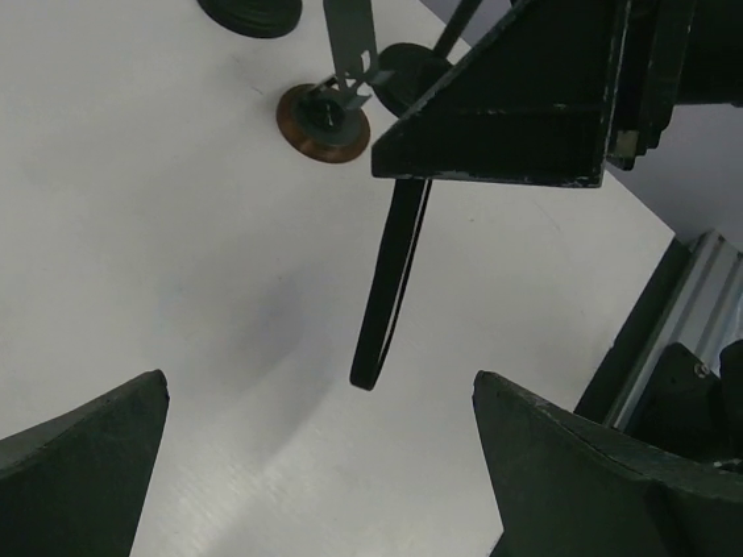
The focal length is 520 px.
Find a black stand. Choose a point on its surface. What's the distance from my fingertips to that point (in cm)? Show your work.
Where the fingertips would meet: pixel (318, 384), depth ~ 14.9 cm
Black stand: pixel (252, 19), depth ~ 50.5 cm
Forward = object depth - fingertip depth = 50.5 - 14.9 = 35.6 cm
Right of the fingertips ~ -6.9 cm
Down from the fingertips ~ -31.8 cm
Total distance = sqrt(forward**2 + right**2 + down**2) = sqrt(35.6**2 + (-6.9)**2 + (-31.8)**2) = 48.2 cm
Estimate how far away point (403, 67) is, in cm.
54.5
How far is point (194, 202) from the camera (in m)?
0.415
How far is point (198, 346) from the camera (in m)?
0.369
